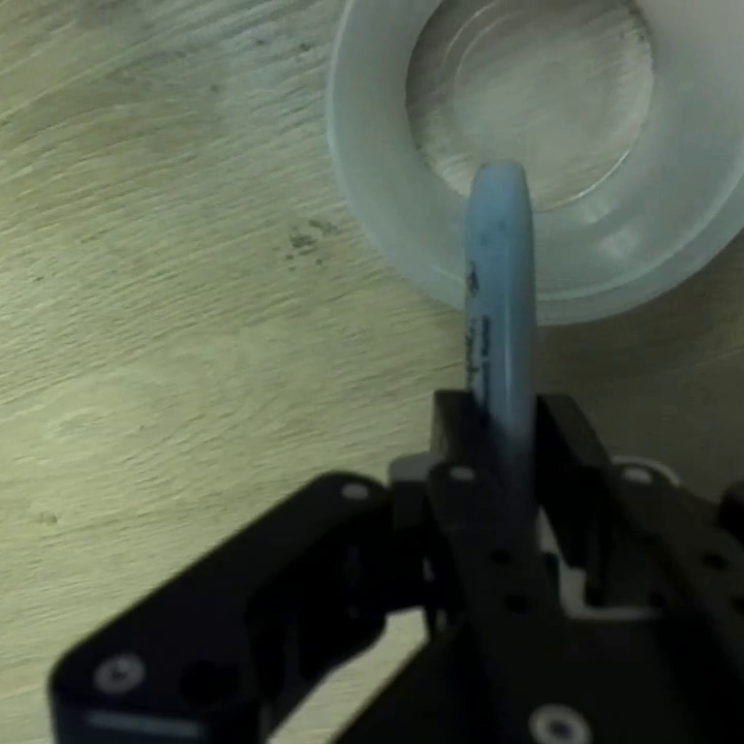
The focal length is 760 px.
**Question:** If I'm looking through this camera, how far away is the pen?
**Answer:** Maybe 161 mm.

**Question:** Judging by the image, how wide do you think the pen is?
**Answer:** About 15 mm, judging by the image.

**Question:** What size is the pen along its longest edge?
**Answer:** I'd say 66 mm.

